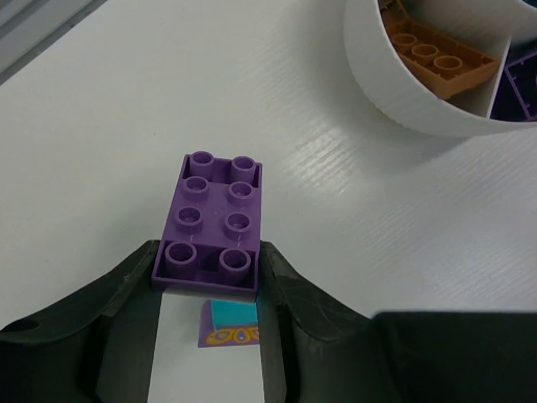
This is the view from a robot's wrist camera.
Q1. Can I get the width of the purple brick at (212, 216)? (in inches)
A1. 1.2 in

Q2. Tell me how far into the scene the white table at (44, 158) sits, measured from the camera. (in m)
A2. 0.312 m

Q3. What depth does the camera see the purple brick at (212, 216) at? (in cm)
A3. 13.5 cm

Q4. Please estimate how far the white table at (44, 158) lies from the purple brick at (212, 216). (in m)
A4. 0.225 m

